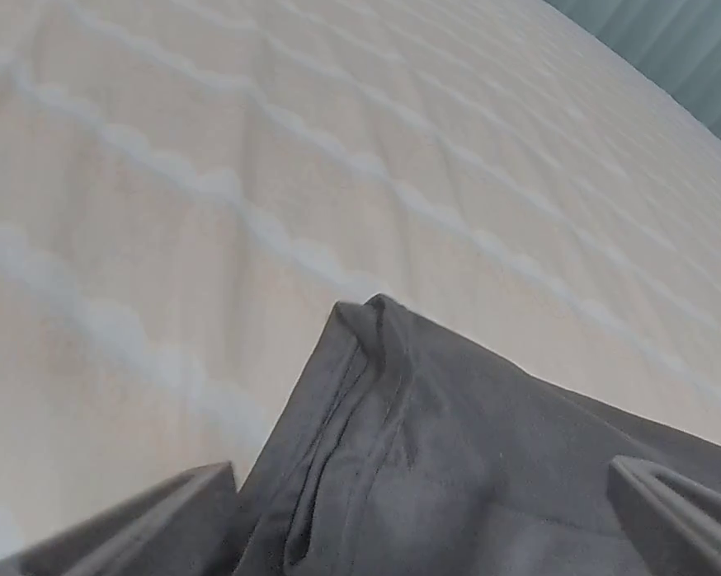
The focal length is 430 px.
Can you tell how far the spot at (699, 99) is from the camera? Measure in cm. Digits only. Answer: 116.3
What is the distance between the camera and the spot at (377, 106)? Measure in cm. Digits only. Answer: 28.3
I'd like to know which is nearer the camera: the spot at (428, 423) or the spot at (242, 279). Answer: spot at (428, 423)
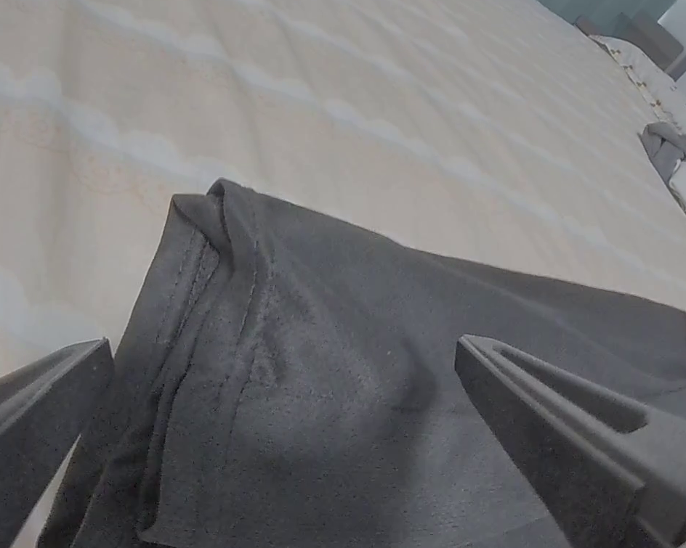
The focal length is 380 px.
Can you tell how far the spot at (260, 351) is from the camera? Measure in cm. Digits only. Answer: 10.7
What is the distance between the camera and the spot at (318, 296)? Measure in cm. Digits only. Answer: 12.2
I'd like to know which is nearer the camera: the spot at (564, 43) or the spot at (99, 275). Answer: spot at (99, 275)
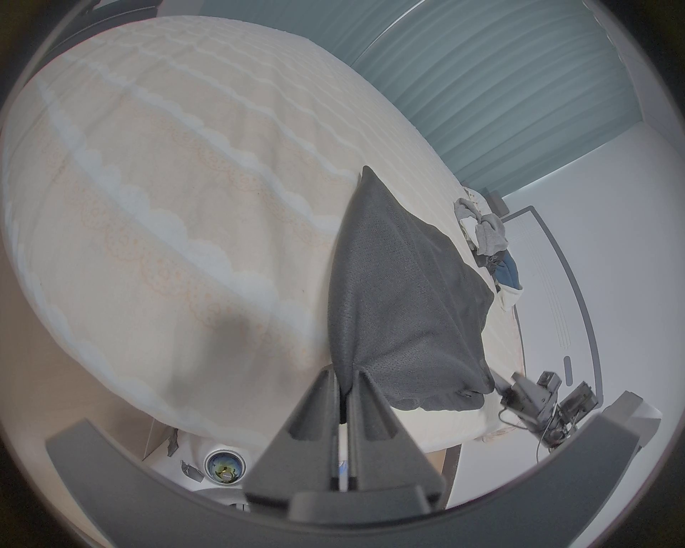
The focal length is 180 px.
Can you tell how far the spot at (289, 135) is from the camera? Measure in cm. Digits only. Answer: 15.6
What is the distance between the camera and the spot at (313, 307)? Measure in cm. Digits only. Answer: 11.0
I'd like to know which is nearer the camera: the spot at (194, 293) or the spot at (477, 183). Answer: spot at (194, 293)
